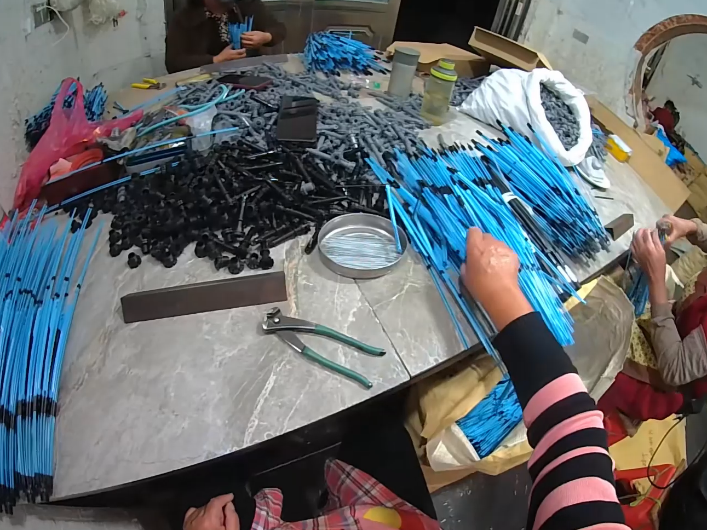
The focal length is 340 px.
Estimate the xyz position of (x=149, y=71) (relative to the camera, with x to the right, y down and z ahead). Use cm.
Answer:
(-112.0, -110.5, 139.0)

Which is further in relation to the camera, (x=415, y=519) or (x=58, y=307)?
(x=415, y=519)

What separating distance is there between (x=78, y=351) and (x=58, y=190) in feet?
1.412

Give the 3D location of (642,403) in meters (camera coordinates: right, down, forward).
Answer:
(0.766, 0.341, 0.582)

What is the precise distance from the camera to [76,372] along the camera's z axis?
1.081ft

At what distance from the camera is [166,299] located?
402 millimetres

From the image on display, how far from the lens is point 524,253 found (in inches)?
20.98

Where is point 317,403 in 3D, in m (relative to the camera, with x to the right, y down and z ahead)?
(-0.043, 0.163, 0.372)

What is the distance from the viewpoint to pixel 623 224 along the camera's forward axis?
736mm

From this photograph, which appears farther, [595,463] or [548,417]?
[548,417]

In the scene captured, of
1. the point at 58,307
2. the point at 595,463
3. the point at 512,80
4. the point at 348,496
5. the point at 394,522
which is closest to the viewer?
the point at 595,463

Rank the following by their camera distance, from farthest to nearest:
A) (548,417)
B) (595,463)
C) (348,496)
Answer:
(348,496) → (548,417) → (595,463)

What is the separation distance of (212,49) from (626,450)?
259.2 cm

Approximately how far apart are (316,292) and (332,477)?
1.251 feet

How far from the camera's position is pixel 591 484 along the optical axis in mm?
185

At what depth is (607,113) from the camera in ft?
3.794

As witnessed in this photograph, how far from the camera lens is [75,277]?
40.6 cm

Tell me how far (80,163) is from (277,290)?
550 millimetres

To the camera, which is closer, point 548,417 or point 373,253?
point 548,417

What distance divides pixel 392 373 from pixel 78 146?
0.829 m

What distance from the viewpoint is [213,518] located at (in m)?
0.337

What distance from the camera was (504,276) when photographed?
41.9cm

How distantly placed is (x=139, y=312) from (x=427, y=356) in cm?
40.2
